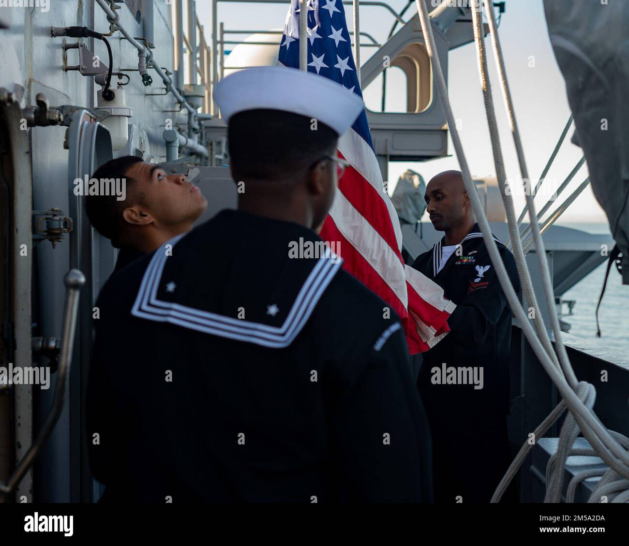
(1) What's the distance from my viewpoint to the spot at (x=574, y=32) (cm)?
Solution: Around 204.8 cm
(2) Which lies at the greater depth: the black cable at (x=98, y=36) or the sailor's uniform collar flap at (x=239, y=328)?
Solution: The black cable
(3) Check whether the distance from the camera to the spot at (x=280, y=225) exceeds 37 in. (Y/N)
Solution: Y
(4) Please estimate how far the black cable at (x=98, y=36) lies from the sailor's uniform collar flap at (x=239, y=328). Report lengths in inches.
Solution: Around 59.8 in
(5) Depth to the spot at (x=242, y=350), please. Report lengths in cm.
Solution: Around 185.1 cm
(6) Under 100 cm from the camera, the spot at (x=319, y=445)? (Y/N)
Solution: N
